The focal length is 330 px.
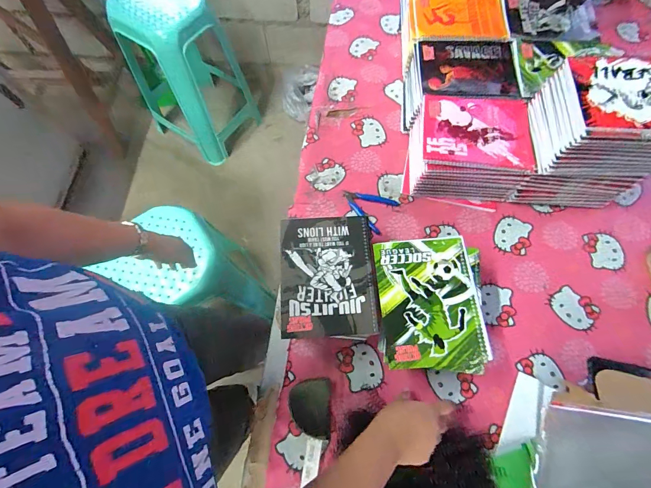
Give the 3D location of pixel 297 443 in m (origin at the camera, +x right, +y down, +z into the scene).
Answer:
(-0.047, 0.330, 0.546)

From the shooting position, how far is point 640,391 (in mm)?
493

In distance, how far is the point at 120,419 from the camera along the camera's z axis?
220mm

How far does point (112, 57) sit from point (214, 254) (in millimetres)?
1413

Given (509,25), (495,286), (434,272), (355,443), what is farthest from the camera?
(509,25)

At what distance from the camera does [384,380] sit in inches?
22.81

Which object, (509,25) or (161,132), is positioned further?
(161,132)

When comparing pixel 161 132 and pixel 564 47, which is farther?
pixel 161 132

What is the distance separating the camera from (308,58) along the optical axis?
1598 mm

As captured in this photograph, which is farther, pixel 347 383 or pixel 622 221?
pixel 622 221

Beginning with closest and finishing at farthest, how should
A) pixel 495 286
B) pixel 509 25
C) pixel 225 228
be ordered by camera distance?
pixel 495 286, pixel 509 25, pixel 225 228

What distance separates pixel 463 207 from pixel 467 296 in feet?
0.810

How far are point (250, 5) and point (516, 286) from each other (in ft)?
4.858

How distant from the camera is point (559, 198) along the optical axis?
26.57 inches

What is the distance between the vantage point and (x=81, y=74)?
1.471m

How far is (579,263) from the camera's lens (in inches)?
25.29

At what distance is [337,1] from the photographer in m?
0.938

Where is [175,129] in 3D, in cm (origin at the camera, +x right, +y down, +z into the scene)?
(-70.3, -53.4, 154.6)

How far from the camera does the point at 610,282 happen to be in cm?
62.7

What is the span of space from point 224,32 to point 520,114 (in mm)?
1391

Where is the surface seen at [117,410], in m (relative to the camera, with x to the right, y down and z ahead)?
(-0.139, 0.112, 0.221)

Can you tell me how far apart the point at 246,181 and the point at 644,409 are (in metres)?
1.469

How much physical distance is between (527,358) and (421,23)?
2.310 feet
